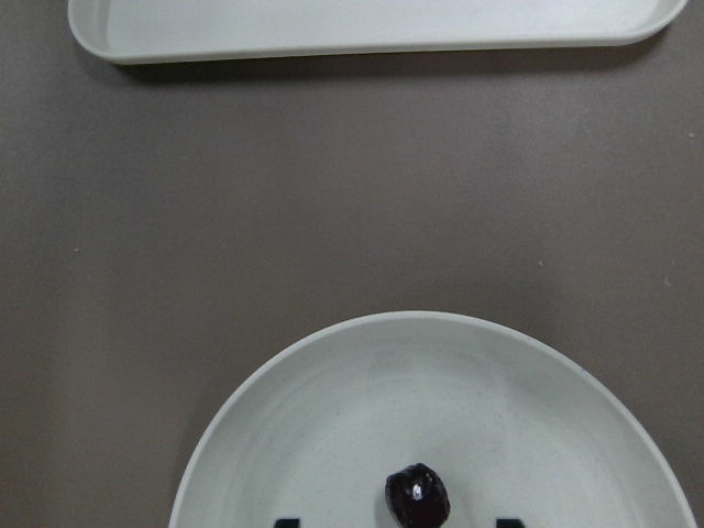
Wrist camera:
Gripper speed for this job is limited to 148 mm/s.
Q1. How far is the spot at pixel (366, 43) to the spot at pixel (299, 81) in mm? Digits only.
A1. 38

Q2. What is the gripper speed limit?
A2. 148 mm/s

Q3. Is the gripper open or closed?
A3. The gripper looks open, with its two dark fingertips apart.

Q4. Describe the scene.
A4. A round white dish sits on a plain grey-brown surface with a small, shiny, dark object in it. Part of a white tray with rounded corners is visible at the top. Two dark gripper tips show at the bottom edge.

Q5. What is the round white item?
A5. A plate or shallow dish

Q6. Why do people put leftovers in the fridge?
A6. The cold slows the growth of bacteria, so the food keeps longer.

